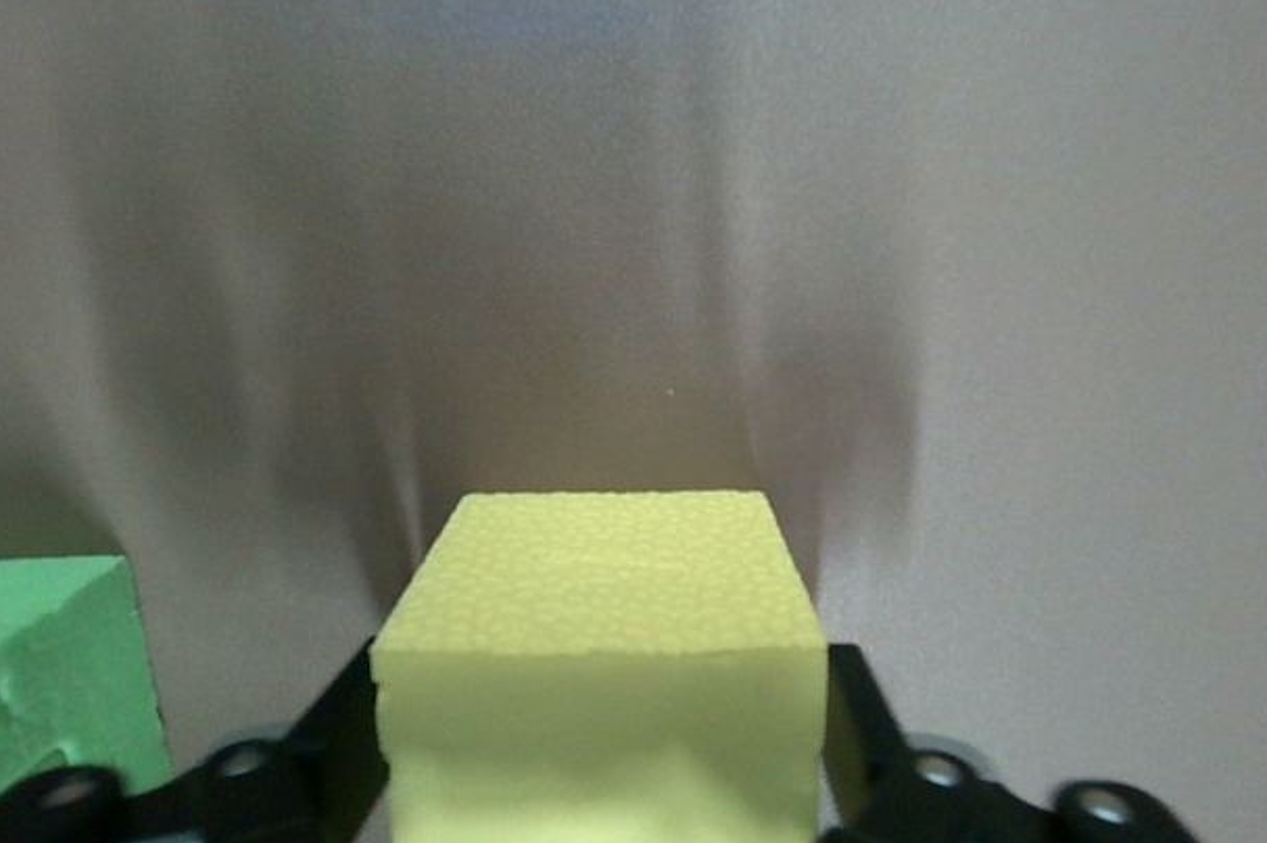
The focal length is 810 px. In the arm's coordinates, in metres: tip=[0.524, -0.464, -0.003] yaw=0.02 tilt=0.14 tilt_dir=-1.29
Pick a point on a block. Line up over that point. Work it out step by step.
Block: at (602, 662)
Going straight down, the gripper lands at: (616, 678)
Offset right in the picture: about 0.001 m
Offset up in the picture: about 0.038 m
Picture right, in the arm's axes = (cos(yaw), sin(yaw)) = (cos(0.02), sin(0.02)) = (1.000, 0.020)
Picture up, in the arm's axes = (-sin(yaw), cos(yaw)) = (-0.020, 1.000)
Move = offset right * picture right + offset up * picture up = 0.001 * (1.000, 0.020) + 0.038 * (-0.020, 1.000) = (0.000, 0.038) m
New position = tip + move = (0.524, -0.464) + (0.000, 0.038) = (0.524, -0.426) m
Length of the move = sqrt(0.000^2 + 0.038^2) = 0.038 m
Lined up before moving (within 0.02 m)? 0.038 >= 0.02, so no
